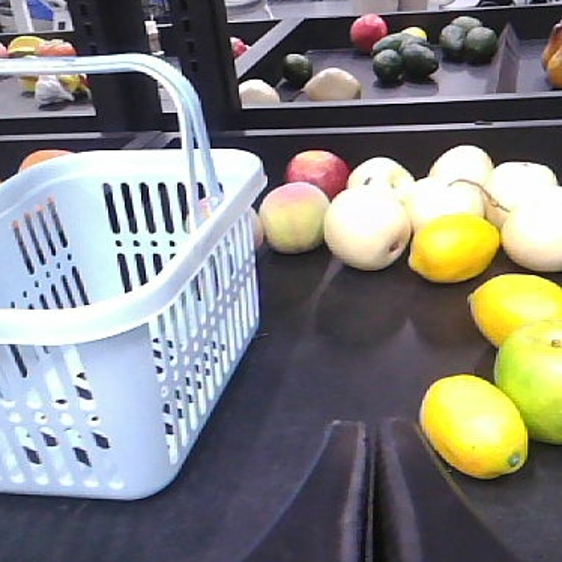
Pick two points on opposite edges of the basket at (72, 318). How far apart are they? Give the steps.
Actual span ≈ 27.8 cm
Edge pixels: (63, 497), (86, 57)
Span in the image = sqrt((86 - 63)^2 + (497 - 57)^2) = 441 px
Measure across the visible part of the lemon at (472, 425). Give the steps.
Actual span ≈ 7.8 cm
Edge pixels: (432, 385), (517, 470)
Span in the image = sqrt((517 - 432)^2 + (470 - 385)^2) = 120 px
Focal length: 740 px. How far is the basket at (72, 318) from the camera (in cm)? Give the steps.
Distance = focal length * actual span / span in the image = 740 * 27.8 / 441 = 46.6 cm
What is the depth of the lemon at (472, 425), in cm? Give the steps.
Distance = focal length * actual span / span in the image = 740 * 7.8 / 120 = 48.1 cm
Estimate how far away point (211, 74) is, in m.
0.96
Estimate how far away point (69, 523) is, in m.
0.47
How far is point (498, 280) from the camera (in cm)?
59.9
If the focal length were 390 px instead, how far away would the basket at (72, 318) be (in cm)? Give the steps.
Distance = focal length * actual span / span in the image = 390 * 27.8 / 441 = 24.6 cm
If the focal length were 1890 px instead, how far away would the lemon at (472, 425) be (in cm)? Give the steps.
Distance = focal length * actual span / span in the image = 1890 * 7.8 / 120 = 122.8 cm
